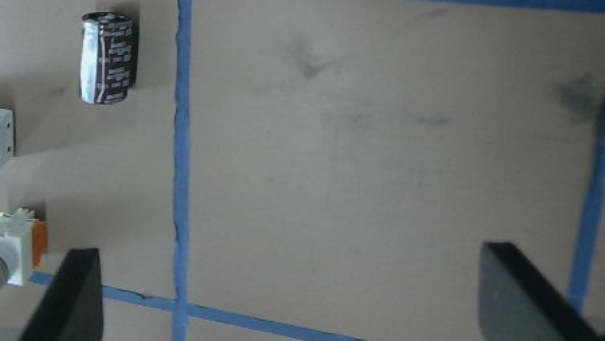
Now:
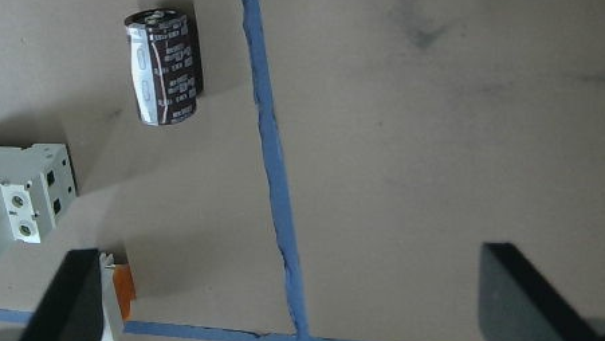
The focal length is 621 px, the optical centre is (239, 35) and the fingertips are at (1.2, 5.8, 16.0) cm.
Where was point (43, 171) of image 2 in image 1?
out of view
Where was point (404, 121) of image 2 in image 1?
[286, 132]
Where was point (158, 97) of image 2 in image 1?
[98, 81]
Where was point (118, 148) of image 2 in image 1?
[57, 120]
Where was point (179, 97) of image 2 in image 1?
[114, 84]
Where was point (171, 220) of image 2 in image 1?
[89, 188]
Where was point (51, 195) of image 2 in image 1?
out of view
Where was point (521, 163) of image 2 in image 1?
[367, 178]
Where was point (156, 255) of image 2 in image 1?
[70, 217]
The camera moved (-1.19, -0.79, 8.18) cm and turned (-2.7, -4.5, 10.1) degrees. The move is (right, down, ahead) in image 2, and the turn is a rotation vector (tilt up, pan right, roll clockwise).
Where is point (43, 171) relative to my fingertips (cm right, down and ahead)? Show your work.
In image 1: out of view, so can't triangulate
Depth by eye ≈ 33.1 cm
Right of the camera = (x - centre x) * depth / focal length = (43 - 239) * 33.1 / 621 = -10.4 cm
Down from the camera = (y - centre y) * depth / focal length = (171 - 35) * 33.1 / 621 = 7.2 cm
From the fingertips = (right, down, depth) - fingertips = (-10.4, 7.2, 33.1) - (1.2, 5.8, 16.0) = (-11.6, 1.4, 17.1) cm
Between the fingers? no
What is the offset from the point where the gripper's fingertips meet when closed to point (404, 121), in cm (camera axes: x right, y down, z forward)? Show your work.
In image 1: (286, 132)
Lens distortion: small
With the camera's turn undone = (286, 132) rotated by (2.7, 4.5, -10.1) degrees = (349, 89)
Shift in x = 349 - 404 = -55 px
Pixels from centre = 349 - 239 = 110 px
Depth = (focal length * move right - pixels from centre * move ahead) / shift = (621 * (-1.19) - 110 * 8.18) / (-55) = (-738.99 - 899.8) / (-55) = -1638.79 / (-55) = 29.8 cm
Right of the camera = (x - centre x) * depth / focal length = (404 - 239) * 29.8 / 621 = 7.9 cm
Down from the camera = (y - centre y) * depth / focal length = (121 - 35) * 29.8 / 621 = 4.1 cm
From the fingertips = (right, down, depth) - fingertips = (7.9, 4.1, 29.8) - (1.2, 5.8, 16.0) = (6.7, -1.7, 13.8) cm
Between the fingers? no
